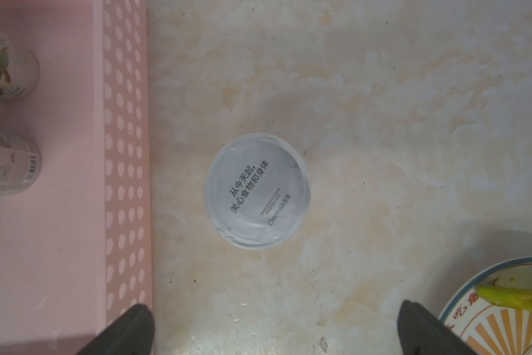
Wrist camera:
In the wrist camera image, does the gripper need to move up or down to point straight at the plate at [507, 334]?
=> down
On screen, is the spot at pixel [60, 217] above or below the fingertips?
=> above
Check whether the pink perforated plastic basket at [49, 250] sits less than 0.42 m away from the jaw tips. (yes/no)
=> yes
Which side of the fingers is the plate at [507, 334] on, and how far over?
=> 0.19 m to the right
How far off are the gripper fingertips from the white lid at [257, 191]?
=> roughly 0.08 m
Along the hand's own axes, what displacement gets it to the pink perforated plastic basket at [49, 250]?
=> 0.19 m to the left / 0.07 m down / 0.09 m forward
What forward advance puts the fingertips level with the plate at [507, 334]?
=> roughly 0.07 m
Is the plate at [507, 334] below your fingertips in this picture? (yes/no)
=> yes
